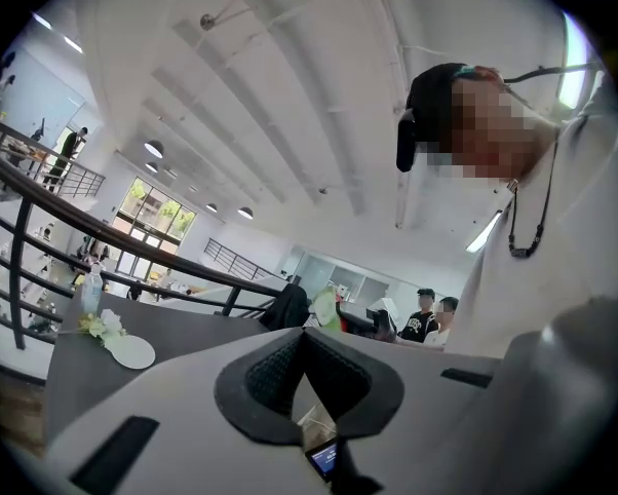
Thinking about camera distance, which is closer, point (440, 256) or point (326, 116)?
point (326, 116)

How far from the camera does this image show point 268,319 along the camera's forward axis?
1213 millimetres

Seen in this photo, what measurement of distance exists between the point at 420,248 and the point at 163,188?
892.4 centimetres

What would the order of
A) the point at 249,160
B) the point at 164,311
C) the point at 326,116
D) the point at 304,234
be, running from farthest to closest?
1. the point at 304,234
2. the point at 249,160
3. the point at 326,116
4. the point at 164,311

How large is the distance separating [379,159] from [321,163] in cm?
131.2

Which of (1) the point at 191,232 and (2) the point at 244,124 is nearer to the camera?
(2) the point at 244,124

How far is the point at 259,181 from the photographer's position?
4728 mm

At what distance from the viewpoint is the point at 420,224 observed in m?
3.20

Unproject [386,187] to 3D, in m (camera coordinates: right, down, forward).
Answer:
(1.622, -1.262, 2.982)

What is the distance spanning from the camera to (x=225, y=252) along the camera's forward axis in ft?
21.04

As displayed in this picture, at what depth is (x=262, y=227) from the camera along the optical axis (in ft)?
19.53

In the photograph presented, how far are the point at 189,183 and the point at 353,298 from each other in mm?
7597

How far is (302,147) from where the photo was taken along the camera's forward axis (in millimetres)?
3082

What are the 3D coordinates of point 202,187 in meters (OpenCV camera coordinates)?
(-4.434, -2.557, 5.562)

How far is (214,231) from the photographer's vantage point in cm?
721.0

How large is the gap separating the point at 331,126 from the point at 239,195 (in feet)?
16.23

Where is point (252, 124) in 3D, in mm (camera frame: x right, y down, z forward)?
(-1233, -2722, 2820)

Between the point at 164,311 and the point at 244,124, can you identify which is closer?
the point at 164,311

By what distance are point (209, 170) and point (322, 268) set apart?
18.585 feet

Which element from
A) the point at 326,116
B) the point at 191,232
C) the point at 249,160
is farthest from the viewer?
the point at 191,232

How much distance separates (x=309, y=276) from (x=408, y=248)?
3852 millimetres

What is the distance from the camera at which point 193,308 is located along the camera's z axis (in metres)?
1.83

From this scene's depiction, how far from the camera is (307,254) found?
6484mm
